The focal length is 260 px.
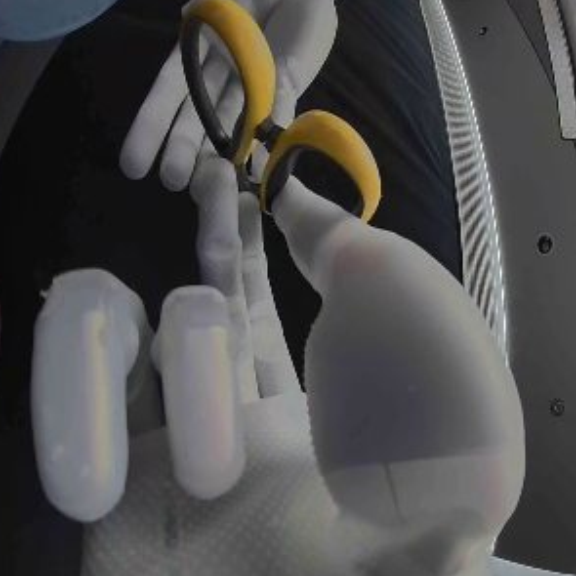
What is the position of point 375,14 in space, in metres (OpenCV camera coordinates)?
(0.537, -1.392, 1.250)

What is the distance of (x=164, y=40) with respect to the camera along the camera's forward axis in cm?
61.8

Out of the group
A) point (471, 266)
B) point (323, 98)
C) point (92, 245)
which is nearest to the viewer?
point (92, 245)

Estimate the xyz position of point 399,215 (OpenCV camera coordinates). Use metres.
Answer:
(0.495, -0.257, 1.084)

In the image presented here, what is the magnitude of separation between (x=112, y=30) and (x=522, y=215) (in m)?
1.906

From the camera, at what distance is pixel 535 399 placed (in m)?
0.905

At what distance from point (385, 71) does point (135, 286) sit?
4.736 feet

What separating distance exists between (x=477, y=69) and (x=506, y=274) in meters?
1.176

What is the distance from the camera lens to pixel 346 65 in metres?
1.026

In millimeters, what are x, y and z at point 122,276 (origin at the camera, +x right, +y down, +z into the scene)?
(-374, -17, 527)

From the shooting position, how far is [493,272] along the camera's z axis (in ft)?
3.918

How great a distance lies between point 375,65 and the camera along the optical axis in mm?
1147

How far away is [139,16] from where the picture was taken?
581 millimetres

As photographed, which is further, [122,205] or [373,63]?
[373,63]

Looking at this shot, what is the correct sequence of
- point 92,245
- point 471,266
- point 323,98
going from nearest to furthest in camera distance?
1. point 92,245
2. point 323,98
3. point 471,266

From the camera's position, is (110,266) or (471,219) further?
(471,219)

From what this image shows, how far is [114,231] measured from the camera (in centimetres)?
52.7

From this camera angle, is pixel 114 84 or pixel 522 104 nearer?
pixel 114 84

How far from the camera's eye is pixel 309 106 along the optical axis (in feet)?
2.835

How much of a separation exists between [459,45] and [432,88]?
45.8 centimetres

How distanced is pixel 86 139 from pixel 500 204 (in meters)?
1.843

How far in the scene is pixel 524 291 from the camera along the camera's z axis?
3.372 feet

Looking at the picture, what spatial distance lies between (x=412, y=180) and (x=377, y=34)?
79.2cm
